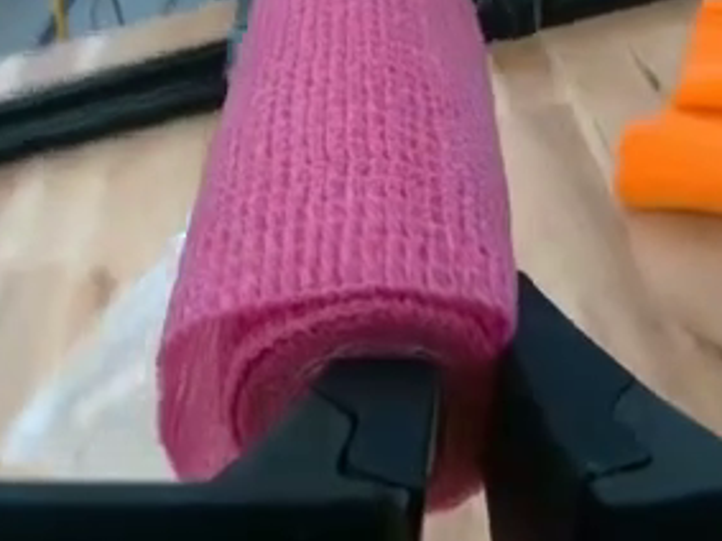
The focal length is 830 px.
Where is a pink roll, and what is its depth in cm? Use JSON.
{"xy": [350, 228], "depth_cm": 8.6}
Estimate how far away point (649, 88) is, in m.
0.458
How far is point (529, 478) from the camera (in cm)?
7.3
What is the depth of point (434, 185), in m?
0.094
